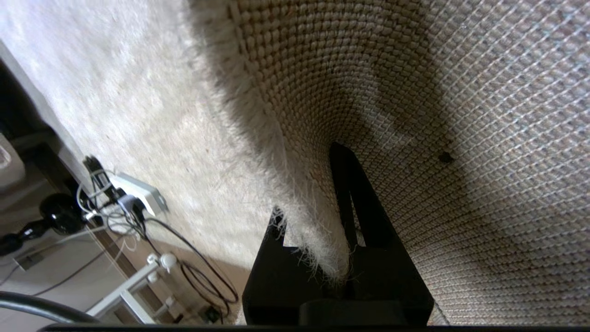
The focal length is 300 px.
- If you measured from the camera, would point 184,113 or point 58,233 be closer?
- Point 184,113
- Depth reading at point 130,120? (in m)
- 0.51 m
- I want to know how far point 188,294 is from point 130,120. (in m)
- 0.87 m
